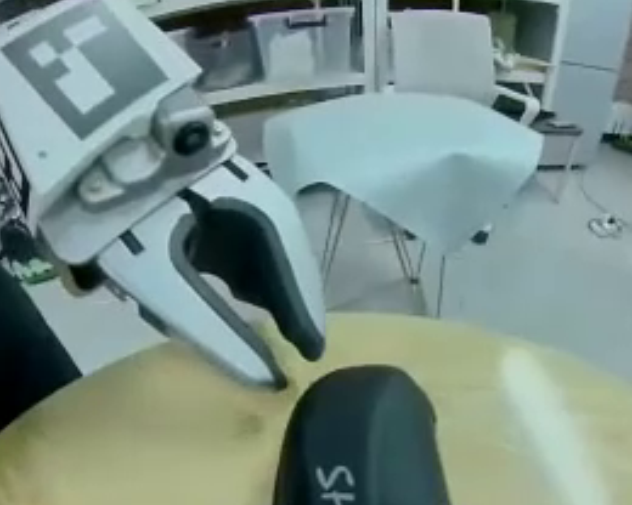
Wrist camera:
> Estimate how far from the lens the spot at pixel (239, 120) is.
I'd say 2.287 metres.
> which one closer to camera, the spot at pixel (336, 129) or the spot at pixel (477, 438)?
The spot at pixel (477, 438) is closer to the camera.
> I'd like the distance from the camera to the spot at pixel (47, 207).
The spot at pixel (47, 207) sits about 0.138 metres away.
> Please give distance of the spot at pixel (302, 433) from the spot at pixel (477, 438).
Approximately 0.100 metres.
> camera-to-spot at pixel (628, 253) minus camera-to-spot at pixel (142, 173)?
by 1.211 metres
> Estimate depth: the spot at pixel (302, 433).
Roughly 0.123 metres.
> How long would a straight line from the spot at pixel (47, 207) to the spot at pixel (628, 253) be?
1.978 metres or so.
